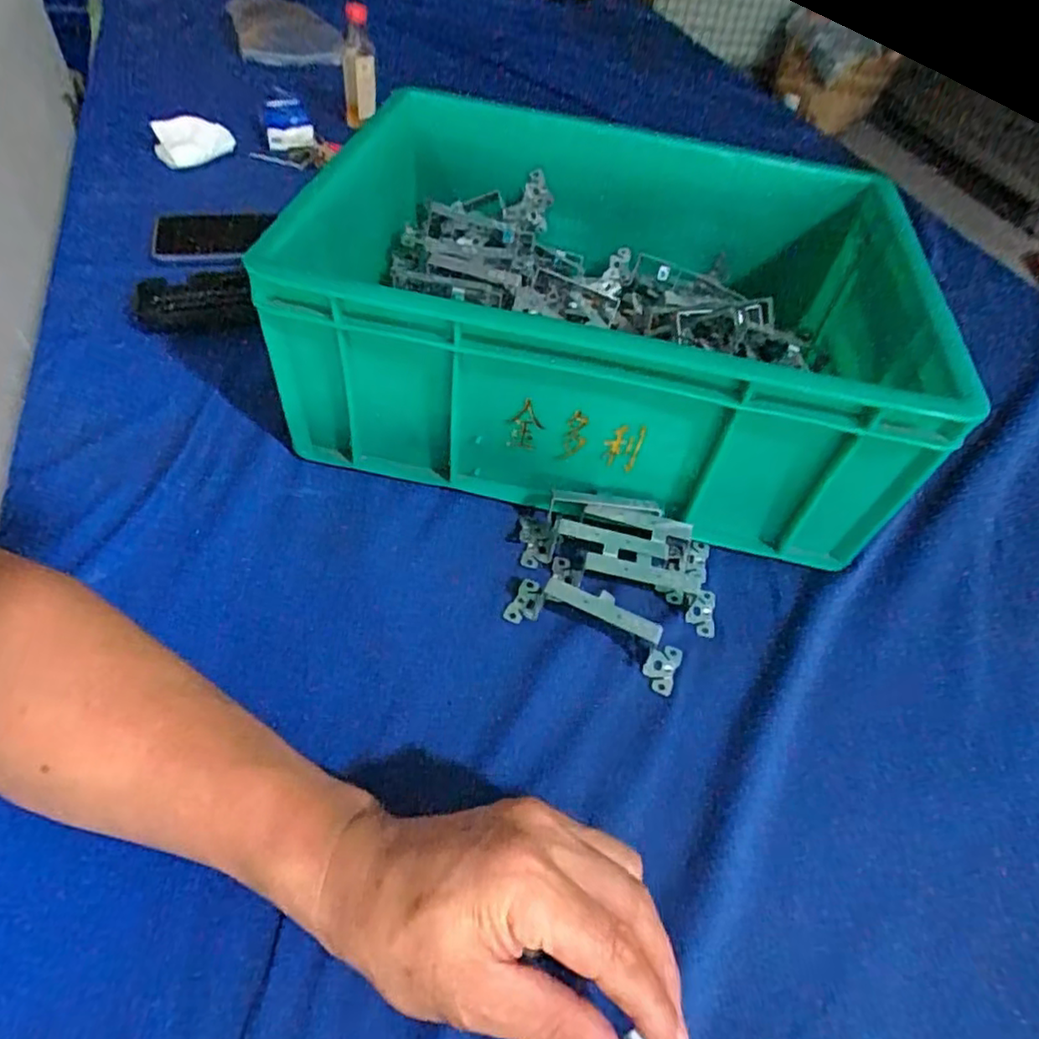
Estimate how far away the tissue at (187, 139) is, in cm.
69.2
